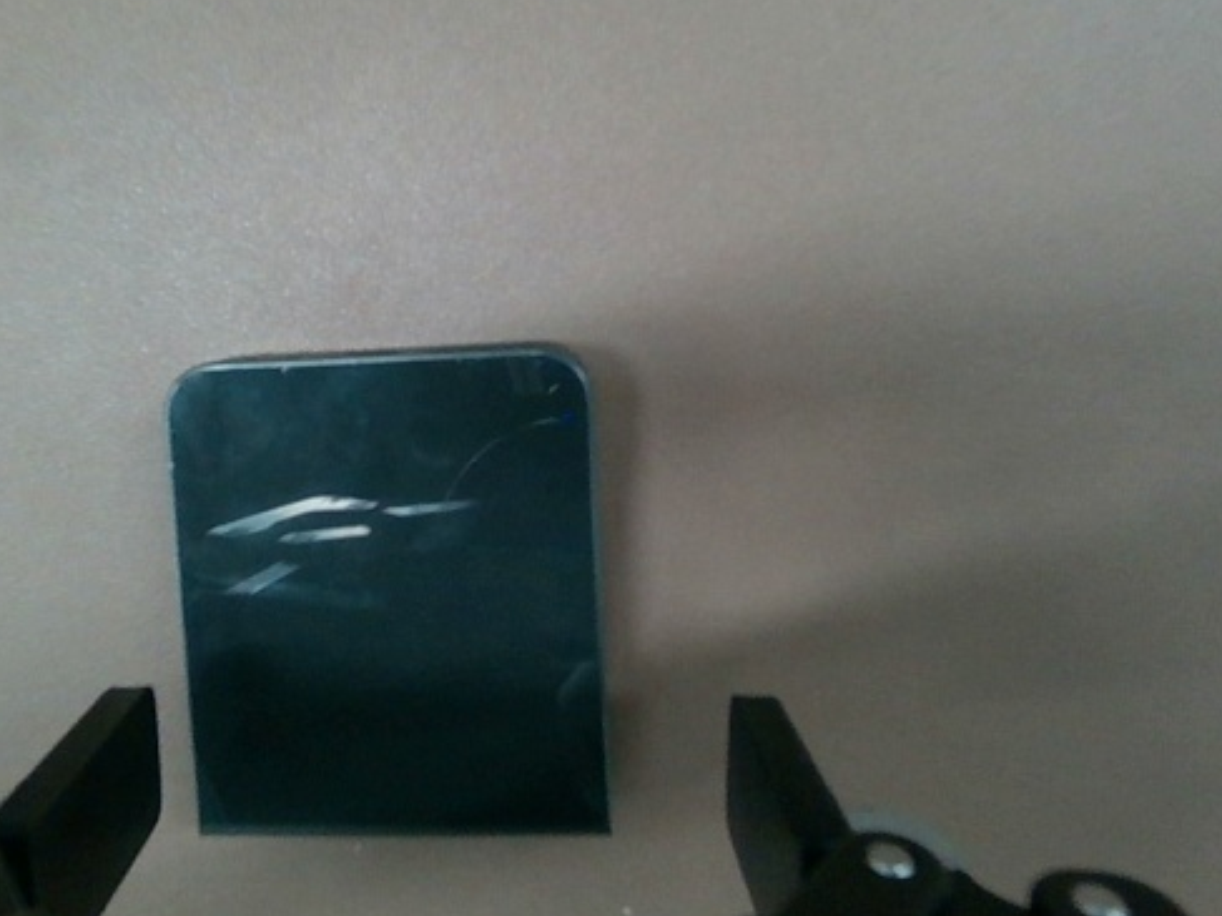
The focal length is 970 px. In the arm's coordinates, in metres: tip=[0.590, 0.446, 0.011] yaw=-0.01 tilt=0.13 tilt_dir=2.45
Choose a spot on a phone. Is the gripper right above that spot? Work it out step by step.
Phone: pixel (390, 588)
Going straight down, the gripper lands at: (455, 710)
Gap right in the image ≈ -0.011 m
Gap up in the image ≈ 0.021 m
Image right, in the arm's axes = (cos(yaw), sin(yaw)) = (cos(-0.01), sin(-0.01)) = (1.000, -0.010)
Image up, in the arm's axes = (-sin(yaw), cos(yaw)) = (0.010, 1.000)
Move = gap right × image right + gap up × image up = -0.011 × (1.000, -0.010) + 0.021 × (0.010, 1.000) = (-0.011, 0.021) m
Target = tip + move = (0.590, 0.446) + (-0.011, 0.021) = (0.579, 0.467) m
Length of the move = √((-0.011)² + 0.021²) = 0.024 m
Lined up (within 0.02 m)? 0.024 ≥ 0.02, so no
